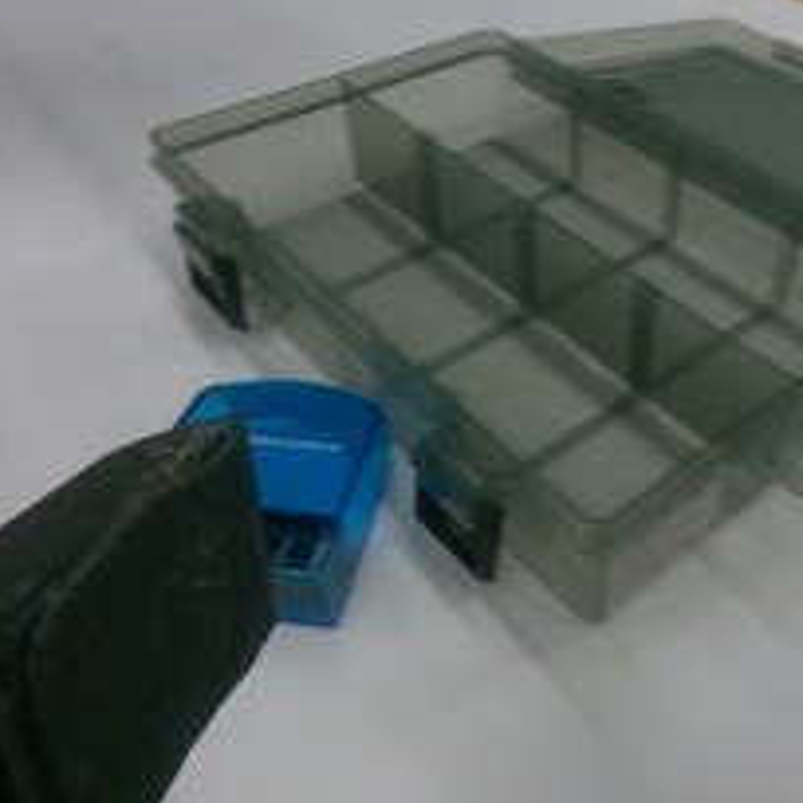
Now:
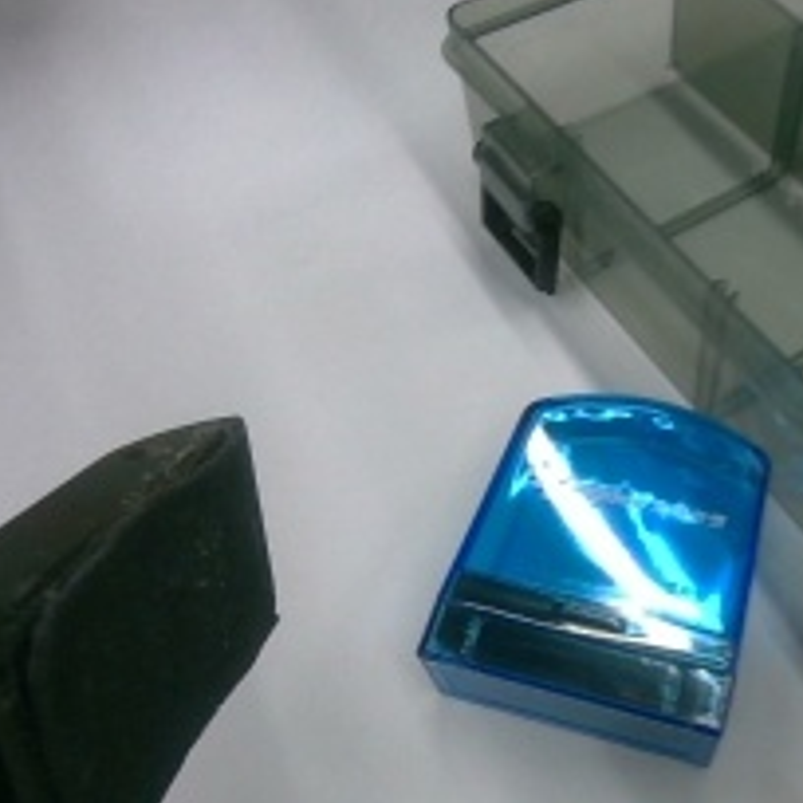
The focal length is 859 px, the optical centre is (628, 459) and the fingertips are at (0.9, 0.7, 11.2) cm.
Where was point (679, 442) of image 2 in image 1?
[312, 404]
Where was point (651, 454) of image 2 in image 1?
[291, 413]
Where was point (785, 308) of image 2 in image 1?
[428, 331]
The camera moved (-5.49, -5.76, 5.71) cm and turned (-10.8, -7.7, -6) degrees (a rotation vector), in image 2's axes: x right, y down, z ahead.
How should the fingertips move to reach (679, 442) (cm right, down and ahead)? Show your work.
Match in image 1: (312, 404)
Lens distortion: small
Corrected for the turn = (312, 404) rotated by (10.8, 7.7, 6) degrees = (445, 216)
Disparity in x = 445 - 679 = -234 px
Pixels from centre = 445 - 628 = -183 px
Depth = (focal length * move right - pixels from centre * move ahead) / disparity = (859 * (-5.49) - (-183) * 5.71) / (-234) = (-4715.91 - (-1044.93)) / (-234) = -3670.98 / (-234) = 15.7 cm
Right of the camera = (x - centre x) * depth / focal length = (679 - 628) * 15.7 / 859 = 0.9 cm
Down from the camera = (y - centre y) * depth / focal length = (442 - 459) * 15.7 / 859 = -0.3 cm
Offset = (right, down, depth) - fingertips = (0.9, -0.3, 15.7) - (0.9, 0.7, 11.2) = (0.0, -1.0, 4.5) cm
Between the fingers? no
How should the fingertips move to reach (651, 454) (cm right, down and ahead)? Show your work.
Match in image 1: (291, 413)
Lens distortion: small
Corrected for the turn = (291, 413) rotated by (10.8, 7.7, 6) degrees = (425, 223)
Disparity in y = 223 - 454 = -231 px
Pixels from centre = 223 - 459 = -236 px
Depth = (focal length * move down - pixels from centre * move ahead) / disparity = (859 * (-5.76) - (-236) * 5.71) / (-231) = (-4947.84 - (-1347.56)) / (-231) = -3600.28 / (-231) = 15.6 cm
Right of the camera = (x - centre x) * depth / focal length = (651 - 628) * 15.6 / 859 = 0.4 cm
Down from the camera = (y - centre y) * depth / focal length = (454 - 459) * 15.6 / 859 = -0.1 cm
Offset = (right, down, depth) - fingertips = (0.4, -0.1, 15.6) - (0.9, 0.7, 11.2) = (-0.5, -0.8, 4.4) cm
Between the fingers? no
